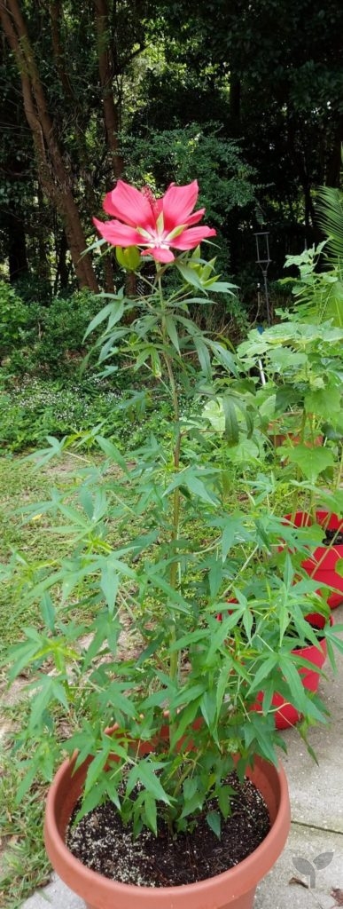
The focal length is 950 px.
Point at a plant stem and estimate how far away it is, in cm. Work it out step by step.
Pixel: (175, 466)
Opposite edges: (157, 266), (172, 735)
Apparent size = √((172 - 157)² + (735 - 266)²) = 469 px
Actual size ≈ 69.9 cm
Distance from the camera = focal length × actual size / apparent size = 950 × 69.9 / 469 = 141.6 cm
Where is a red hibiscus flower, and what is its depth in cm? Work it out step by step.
Pixel: (153, 220)
Opposite edges: (93, 218), (215, 231)
Apparent size = √((215 - 93)² + (231 - 218)²) = 123 px
Actual size ≈ 15.5 cm
Distance from the camera = focal length × actual size / apparent size = 950 × 15.5 / 123 = 119.7 cm
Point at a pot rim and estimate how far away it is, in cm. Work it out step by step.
Pixel: (174, 891)
Opposite edges: (48, 855), (286, 840)
Apparent size = √((286 - 48)² + (855 - 840)²) = 238 px
Actual size ≈ 34.1 cm
Distance from the camera = focal length × actual size / apparent size = 950 × 34.1 / 238 = 136.1 cm
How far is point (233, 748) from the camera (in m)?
1.441
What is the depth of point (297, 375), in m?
1.880
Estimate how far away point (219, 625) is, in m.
1.300
